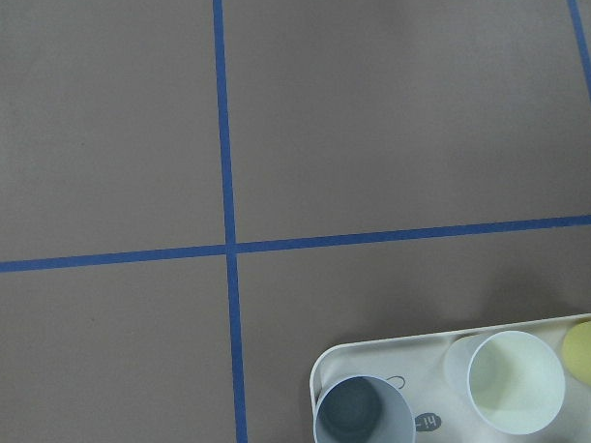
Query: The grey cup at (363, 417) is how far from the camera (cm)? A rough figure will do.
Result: Its depth is about 42cm.
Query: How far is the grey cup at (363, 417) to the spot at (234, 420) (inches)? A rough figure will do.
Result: 5in or so.
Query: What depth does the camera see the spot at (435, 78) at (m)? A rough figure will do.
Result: About 0.49m.
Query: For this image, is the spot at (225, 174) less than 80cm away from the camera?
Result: yes
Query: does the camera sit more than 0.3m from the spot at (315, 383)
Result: yes
